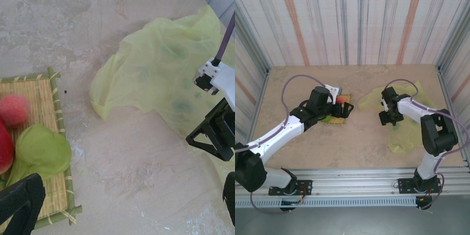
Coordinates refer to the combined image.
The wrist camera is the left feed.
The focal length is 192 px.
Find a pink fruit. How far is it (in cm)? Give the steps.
Location: (13, 109)
Endpoints: (5, 96), (23, 122)
Size in the image = sqrt((23 - 5)^2 + (122 - 96)^2) = 32 px
Physical size ≈ 3.9 cm
Distance = focal length * physical size / size in the image = 192 * 3.9 / 32 = 23.4 cm
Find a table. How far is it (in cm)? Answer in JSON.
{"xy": [138, 177], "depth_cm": 30.1}
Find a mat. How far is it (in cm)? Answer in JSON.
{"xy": [31, 93], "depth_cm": 28.3}
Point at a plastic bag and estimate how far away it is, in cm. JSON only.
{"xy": [172, 83], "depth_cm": 41.3}
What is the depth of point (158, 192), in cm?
30.3
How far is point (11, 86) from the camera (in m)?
0.28
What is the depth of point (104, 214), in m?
0.26
